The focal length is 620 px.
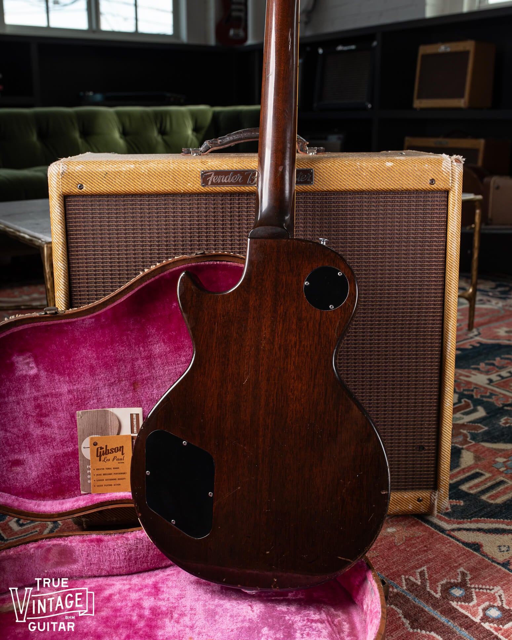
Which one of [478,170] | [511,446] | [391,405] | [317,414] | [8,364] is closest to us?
[317,414]

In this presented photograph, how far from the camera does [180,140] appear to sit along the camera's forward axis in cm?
336

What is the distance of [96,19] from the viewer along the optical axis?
4.12 m

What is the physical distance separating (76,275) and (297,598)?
58cm

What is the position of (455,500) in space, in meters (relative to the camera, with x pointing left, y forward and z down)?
(-0.38, 1.16, 0.34)

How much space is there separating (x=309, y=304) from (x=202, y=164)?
35 centimetres

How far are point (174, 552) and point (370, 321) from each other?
49 cm

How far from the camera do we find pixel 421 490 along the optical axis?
1.09 meters

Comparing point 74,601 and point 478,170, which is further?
point 478,170

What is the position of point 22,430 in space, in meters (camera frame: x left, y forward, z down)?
(0.33, 0.87, 0.16)

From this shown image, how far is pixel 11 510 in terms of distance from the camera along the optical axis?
837 mm

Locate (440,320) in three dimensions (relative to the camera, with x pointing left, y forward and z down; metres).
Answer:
(-0.31, 1.02, 0.00)

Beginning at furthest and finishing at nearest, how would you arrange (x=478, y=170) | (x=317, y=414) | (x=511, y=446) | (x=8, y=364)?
(x=478, y=170) → (x=511, y=446) → (x=8, y=364) → (x=317, y=414)

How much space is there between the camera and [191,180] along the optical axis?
3.08ft

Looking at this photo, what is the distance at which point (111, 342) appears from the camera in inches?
34.6

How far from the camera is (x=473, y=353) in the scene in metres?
1.95

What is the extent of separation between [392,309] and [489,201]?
216 cm

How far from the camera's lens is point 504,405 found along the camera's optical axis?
1580mm

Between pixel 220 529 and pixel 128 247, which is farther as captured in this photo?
pixel 128 247

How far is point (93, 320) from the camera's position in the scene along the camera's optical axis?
0.86 metres

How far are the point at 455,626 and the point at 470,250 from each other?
231cm

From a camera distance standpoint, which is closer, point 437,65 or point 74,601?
point 74,601

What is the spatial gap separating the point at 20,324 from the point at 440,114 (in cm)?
285
